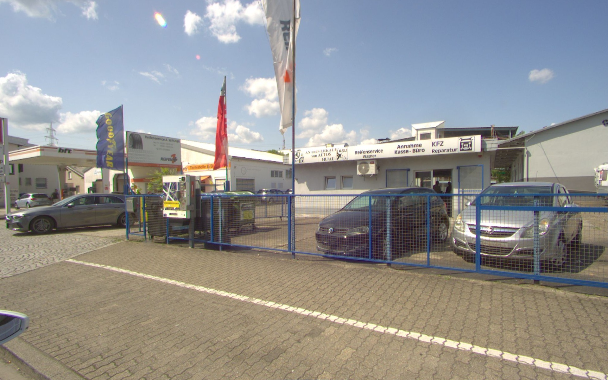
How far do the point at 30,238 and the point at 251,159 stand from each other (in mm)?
22921

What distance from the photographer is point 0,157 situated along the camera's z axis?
780 inches

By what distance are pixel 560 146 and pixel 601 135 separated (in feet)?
8.77

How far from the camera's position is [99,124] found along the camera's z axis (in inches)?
657

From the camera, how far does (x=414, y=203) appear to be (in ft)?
16.6

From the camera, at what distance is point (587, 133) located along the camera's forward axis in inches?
1006

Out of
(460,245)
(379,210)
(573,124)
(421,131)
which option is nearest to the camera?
(379,210)

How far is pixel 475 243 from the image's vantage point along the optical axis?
4922 mm

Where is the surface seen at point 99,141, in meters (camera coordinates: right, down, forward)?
(-10.99, -2.84, 16.72)

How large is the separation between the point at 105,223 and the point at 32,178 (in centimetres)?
4925

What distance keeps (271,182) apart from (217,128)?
22.8m

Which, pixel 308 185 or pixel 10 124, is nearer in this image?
pixel 308 185

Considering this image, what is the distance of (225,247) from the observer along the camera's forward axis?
7.90m

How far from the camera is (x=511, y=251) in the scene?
5.06 metres

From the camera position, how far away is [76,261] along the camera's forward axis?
22.1 feet

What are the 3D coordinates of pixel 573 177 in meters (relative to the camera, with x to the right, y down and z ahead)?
(22.58, -1.50, 26.06)

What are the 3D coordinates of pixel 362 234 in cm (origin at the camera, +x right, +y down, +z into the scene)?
(107, 69, 574)

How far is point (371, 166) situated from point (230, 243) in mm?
8617

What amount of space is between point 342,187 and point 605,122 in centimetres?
2465

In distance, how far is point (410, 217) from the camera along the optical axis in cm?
507

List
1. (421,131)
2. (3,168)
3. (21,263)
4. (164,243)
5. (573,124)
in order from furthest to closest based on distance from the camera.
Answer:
1. (421,131)
2. (573,124)
3. (3,168)
4. (164,243)
5. (21,263)

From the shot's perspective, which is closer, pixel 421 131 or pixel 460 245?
pixel 460 245

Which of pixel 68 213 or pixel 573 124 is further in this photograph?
pixel 573 124
